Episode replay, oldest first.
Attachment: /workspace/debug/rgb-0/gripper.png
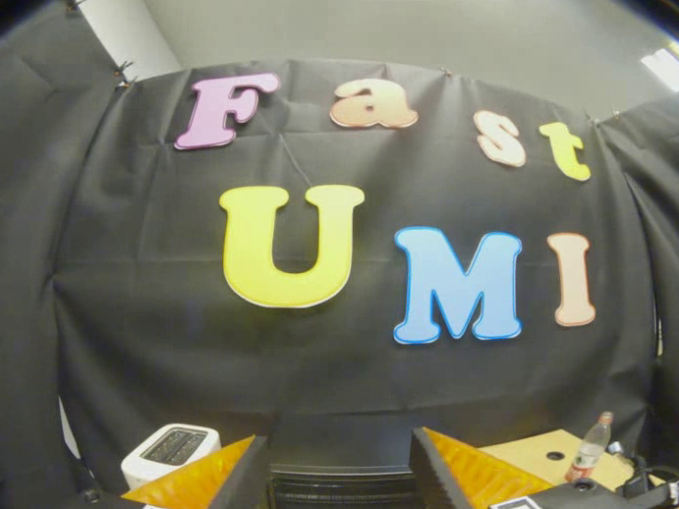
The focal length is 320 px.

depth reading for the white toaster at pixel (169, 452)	38.0 centimeters
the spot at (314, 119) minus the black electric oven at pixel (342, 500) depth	42.0 centimeters
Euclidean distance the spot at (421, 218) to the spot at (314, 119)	43.5 centimeters
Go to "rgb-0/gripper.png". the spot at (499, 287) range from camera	74.9 centimeters
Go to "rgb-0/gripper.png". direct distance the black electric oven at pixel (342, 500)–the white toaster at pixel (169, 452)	33.5 centimeters
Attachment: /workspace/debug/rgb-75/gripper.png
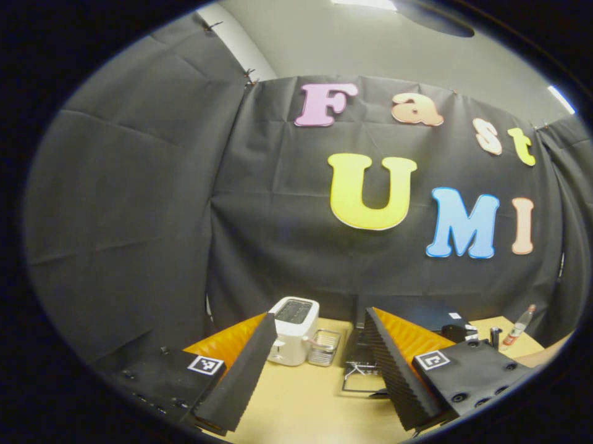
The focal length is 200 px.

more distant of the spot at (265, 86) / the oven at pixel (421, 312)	the spot at (265, 86)
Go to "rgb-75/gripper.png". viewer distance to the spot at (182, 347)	54.8 centimeters
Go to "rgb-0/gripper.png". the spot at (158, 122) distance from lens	79.8 centimeters
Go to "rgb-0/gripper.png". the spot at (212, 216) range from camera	74.0 centimeters
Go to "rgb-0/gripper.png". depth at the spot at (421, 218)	77.7 centimeters
